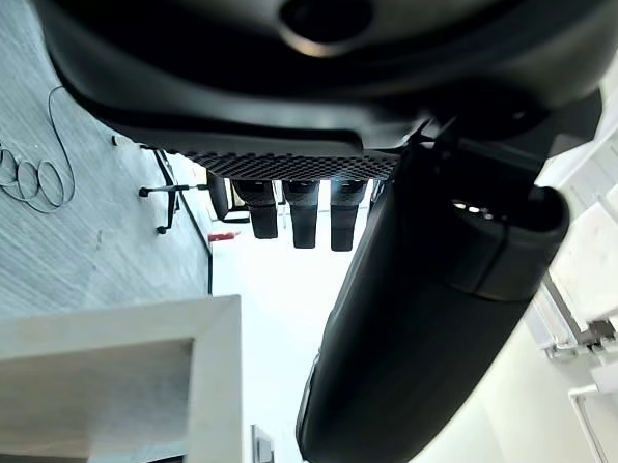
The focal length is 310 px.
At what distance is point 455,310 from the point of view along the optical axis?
0.062 m

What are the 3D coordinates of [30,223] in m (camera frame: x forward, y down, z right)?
(1.120, -0.026, -0.938)

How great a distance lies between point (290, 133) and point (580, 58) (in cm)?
5.3

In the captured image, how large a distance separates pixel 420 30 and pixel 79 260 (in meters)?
1.638

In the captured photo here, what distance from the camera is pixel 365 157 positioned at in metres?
0.082

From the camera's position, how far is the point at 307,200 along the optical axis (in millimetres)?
162

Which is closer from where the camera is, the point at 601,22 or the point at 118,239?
the point at 601,22

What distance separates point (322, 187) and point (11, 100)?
1.417 m

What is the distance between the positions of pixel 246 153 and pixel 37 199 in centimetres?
143.6

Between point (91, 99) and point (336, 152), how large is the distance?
53 millimetres

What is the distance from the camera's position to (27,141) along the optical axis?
3.779 ft

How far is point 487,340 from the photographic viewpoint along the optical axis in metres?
0.065

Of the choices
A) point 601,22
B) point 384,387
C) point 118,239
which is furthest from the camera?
point 118,239

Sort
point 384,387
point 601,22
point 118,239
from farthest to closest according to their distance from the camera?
1. point 118,239
2. point 384,387
3. point 601,22

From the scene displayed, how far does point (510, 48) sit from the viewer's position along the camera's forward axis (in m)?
0.050

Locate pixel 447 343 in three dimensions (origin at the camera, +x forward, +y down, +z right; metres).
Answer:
(0.066, 0.024, 0.030)

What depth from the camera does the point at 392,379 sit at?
71mm

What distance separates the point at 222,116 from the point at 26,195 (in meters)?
1.409

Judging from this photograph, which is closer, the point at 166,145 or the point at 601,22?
the point at 601,22

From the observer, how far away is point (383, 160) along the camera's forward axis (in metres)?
0.082

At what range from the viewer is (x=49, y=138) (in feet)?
4.162

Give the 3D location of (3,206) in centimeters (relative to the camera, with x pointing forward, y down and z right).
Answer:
(101.6, -7.5, -93.4)

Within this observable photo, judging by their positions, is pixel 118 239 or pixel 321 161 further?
pixel 118 239
